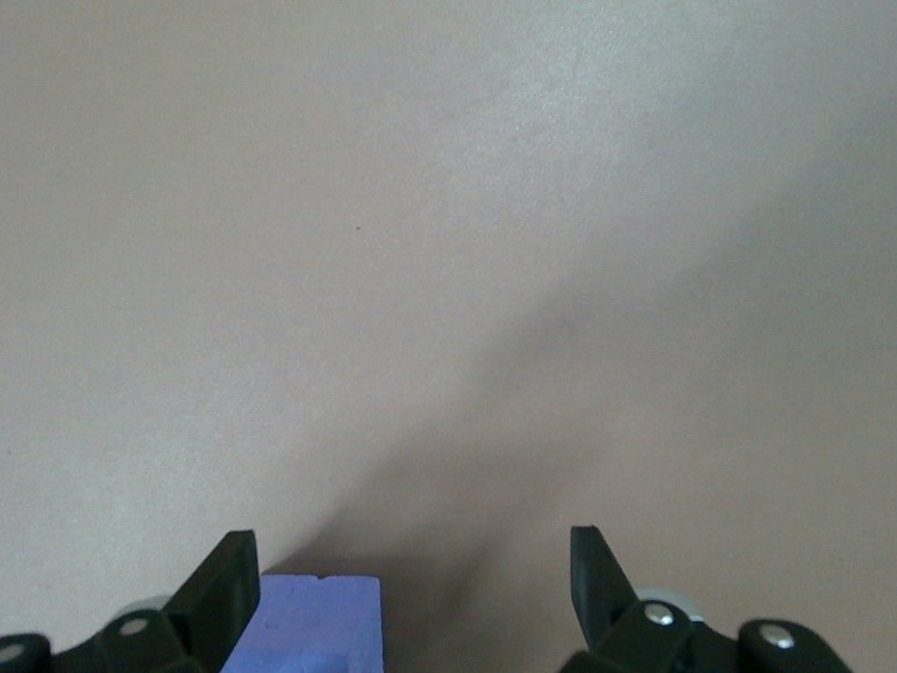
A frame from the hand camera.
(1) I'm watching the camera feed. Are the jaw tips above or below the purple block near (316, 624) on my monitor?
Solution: In the 2D image, the jaw tips are above the purple block near (316, 624).
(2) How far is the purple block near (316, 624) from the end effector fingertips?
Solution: 4 inches in a straight line.
